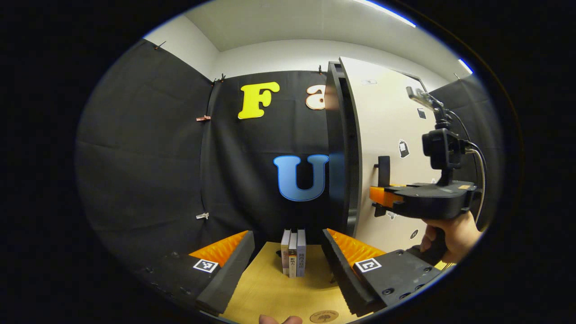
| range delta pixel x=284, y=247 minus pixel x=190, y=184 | -23.5cm |
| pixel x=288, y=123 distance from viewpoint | 83.6cm |
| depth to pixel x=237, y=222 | 84.3cm |
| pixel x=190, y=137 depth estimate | 72.1cm |
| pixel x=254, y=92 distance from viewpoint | 85.5cm |
